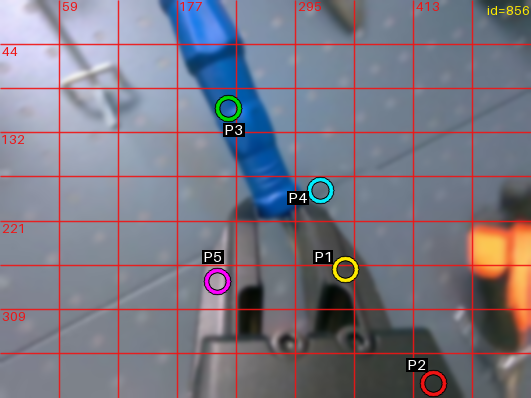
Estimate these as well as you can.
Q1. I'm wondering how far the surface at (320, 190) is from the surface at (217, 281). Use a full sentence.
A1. The estimated distance from the surface at (320, 190) to the surface at (217, 281) is 5.0 inches.

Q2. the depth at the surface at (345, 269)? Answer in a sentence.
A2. The distance from the camera to the surface at (345, 269) comes out to 3.6 inches.

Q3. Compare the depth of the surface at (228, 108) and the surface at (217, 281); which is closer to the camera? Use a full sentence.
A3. From the camera's viewpoint, the closer of the surface at (228, 108) and the surface at (217, 281) is the surface at (217, 281).

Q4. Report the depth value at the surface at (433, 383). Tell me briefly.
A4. The depth at the surface at (433, 383) is 2.2 inches.

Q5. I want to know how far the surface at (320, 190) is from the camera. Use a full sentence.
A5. The surface at (320, 190) lies at roughly 8.0 inches from the camera.

